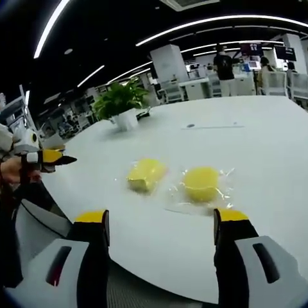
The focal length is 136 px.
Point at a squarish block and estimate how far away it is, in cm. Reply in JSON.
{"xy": [145, 175], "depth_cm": 34.8}
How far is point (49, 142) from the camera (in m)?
2.09
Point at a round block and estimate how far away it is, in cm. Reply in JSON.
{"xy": [202, 183], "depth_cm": 26.5}
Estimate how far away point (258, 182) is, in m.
0.25
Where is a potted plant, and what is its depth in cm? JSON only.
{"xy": [122, 102], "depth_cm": 77.9}
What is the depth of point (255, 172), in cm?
27.6
